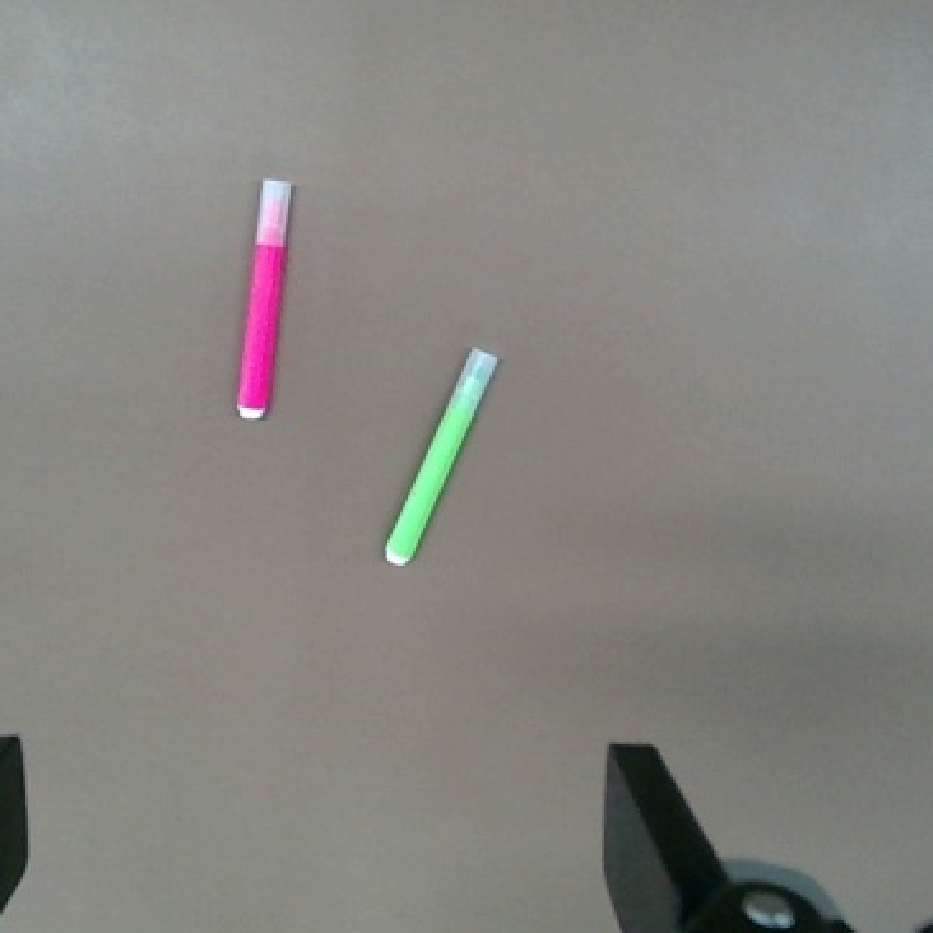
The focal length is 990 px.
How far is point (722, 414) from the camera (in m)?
0.560
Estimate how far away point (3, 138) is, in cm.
54.0
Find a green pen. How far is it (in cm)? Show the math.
Location: (477, 368)
Opposite edges: (394, 564), (486, 352)
Size in the image = √((486 - 394)² + (564 - 352)²) = 231 px
Real size ≈ 13.3 cm
Distance from the camera = focal length · real size / size in the image = 990 · 13.3 / 231 = 57.0 cm
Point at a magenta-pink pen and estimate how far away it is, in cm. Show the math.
Location: (274, 189)
Opposite edges: (252, 416), (276, 183)
Size in the image = √((276 - 252)² + (416 - 183)²) = 234 px
Real size ≈ 13.0 cm
Distance from the camera = focal length · real size / size in the image = 990 · 13.0 / 234 = 55.0 cm
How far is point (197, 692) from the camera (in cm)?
59.0
